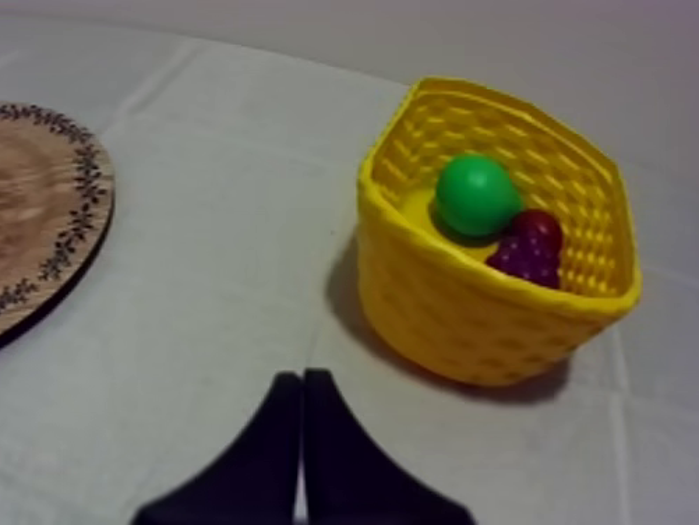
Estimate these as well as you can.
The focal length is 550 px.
the small red fruit at <543, 224> distance from lens = 41.2 cm
sensor-to-spot at pixel <475, 418> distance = 32.2 cm
sensor-to-round green fruit at <476, 196> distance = 41.2 cm
far object the spot at pixel <235, 49> vs the spot at pixel <536, 469> = the spot at pixel <235, 49>
deeper of the spot at pixel <388, 229> and the spot at pixel <352, 286> = the spot at pixel <352, 286>
